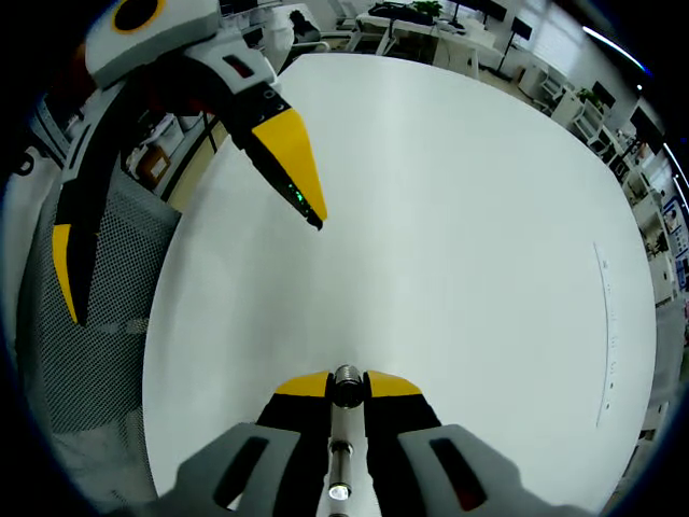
* **range to the upright pin at (345, 379):** 10.2cm
* **the point at (484, 220) depth estimate:** 19.7cm
* **estimated depth of the point at (352, 251):** 18.1cm
* **the upright pin at (345, 379)–the point at (352, 251) distance:** 10.4cm
